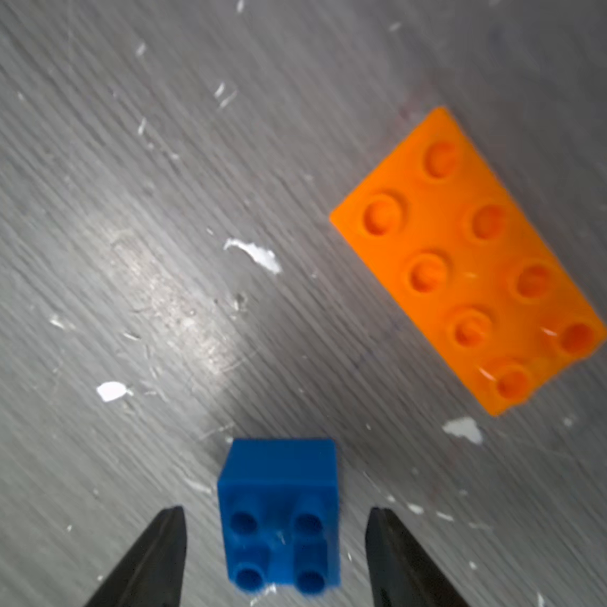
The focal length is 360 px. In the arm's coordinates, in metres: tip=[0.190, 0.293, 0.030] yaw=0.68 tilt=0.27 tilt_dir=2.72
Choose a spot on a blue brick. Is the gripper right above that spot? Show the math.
Blue brick: pixel (279, 520)
Going straight down, the gripper lands at: (291, 524)
Gap right in the image ≈ -0.003 m
Gap up in the image ≈ 0.004 m
Image right, in the arm's axes = (cos(yaw), sin(yaw)) = (cos(0.68), sin(0.68)) = (0.778, 0.629)
Image up, in the arm's axes = (-sin(yaw), cos(yaw)) = (-0.629, 0.778)
Move = gap right × image right + gap up × image up = -0.003 × (0.778, 0.629) + 0.004 × (-0.629, 0.778) = (-0.005, 0.001) m
New position = tip + move = (0.190, 0.293) + (-0.005, 0.001) = (0.185, 0.294) m
Distance to move = √((-0.005)² + 0.001²) = 0.005 m
Lined up (within 0.02 m)? 0.005 < 0.02, so yes
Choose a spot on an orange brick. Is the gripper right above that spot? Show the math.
Orange brick: pixel (470, 259)
Going straight down, the gripper lands at: (291, 524)
Gap right in the image ≈ 0.038 m
Gap up in the image ≈ 0.066 m
Image right, in the arm's axes = (cos(yaw), sin(yaw)) = (cos(0.68), sin(0.68)) = (0.778, 0.629)
Image up, in the arm's axes = (-sin(yaw), cos(yaw)) = (-0.629, 0.778)
Move = gap right × image right + gap up × image up = 0.038 × (0.778, 0.629) + 0.066 × (-0.629, 0.778) = (-0.012, 0.075) m
New position = tip + move = (0.190, 0.293) + (-0.012, 0.075) = (0.178, 0.368) m
Distance to move = √((-0.012)² + 0.075²) = 0.076 m
Lined up (within 0.02 m)? 0.076 ≥ 0.02, so no
